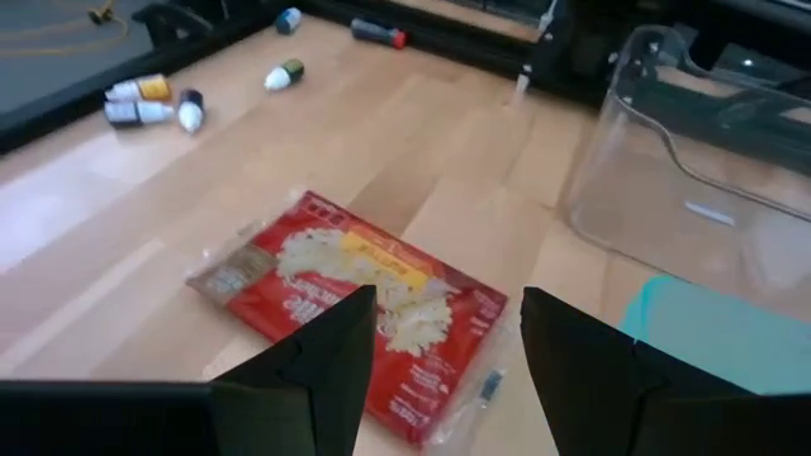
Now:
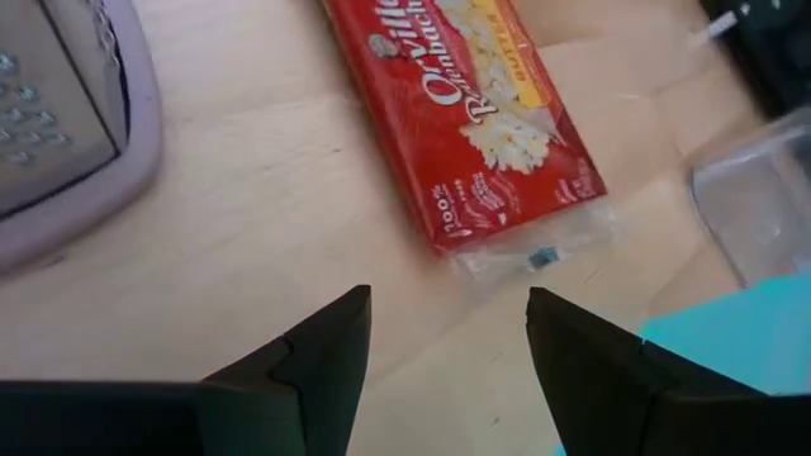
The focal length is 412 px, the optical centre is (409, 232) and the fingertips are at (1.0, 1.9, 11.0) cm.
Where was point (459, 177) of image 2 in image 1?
[402, 381]
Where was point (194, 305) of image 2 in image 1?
out of view
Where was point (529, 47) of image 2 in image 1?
[396, 244]
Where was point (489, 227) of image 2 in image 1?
[438, 404]
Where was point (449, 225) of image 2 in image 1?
[414, 421]
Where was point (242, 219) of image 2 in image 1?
out of view
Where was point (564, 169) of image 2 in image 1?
[468, 308]
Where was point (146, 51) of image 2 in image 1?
out of view
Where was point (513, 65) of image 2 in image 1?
[394, 267]
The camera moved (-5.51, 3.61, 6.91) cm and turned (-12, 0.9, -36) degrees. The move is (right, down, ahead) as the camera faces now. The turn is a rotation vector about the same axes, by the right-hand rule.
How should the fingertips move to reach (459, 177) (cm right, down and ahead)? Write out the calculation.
In image 1: (402, 381)
Lens distortion: small
Without the rotation = (402, 381) rotated by (12, -0.9, 36) degrees = (339, 262)
Shift in x = 339 - 459 = -120 px
Pixels from centre = 339 - 409 = -70 px
Depth = (focal length * move right - pixels from centre * move ahead) / shift = (412 * (-5.51) - (-70) * 6.91) / (-120) = (-2270.12 - (-483.7)) / (-120) = -1786.42 / (-120) = 14.9 cm
Right of the camera = (x - centre x) * depth / focal length = (459 - 409) * 14.9 / 412 = 1.8 cm
Down from the camera = (y - centre y) * depth / focal length = (177 - 232) * 14.9 / 412 = -2.0 cm
From the fingertips = (right, down, depth) - fingertips = (1.8, -2.0, 14.9) - (1.0, 1.9, 11.0) = (0.8, -3.9, 3.9) cm
Between the fingers? no
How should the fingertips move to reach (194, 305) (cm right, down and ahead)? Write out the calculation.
In image 1: out of view, so can't triangulate
Estimated depth ~ 10.6 cm
Right of the camera = (x - centre x) * depth / focal length = (194 - 409) * 10.6 / 412 = -5.5 cm
Down from the camera = (y - centre y) * depth / focal length = (305 - 232) * 10.6 / 412 = 1.9 cm
From the fingertips = (right, down, depth) - fingertips = (-5.5, 1.9, 10.6) - (1.0, 1.9, 11.0) = (-6.5, 0.0, -0.4) cm
Between the fingers? no
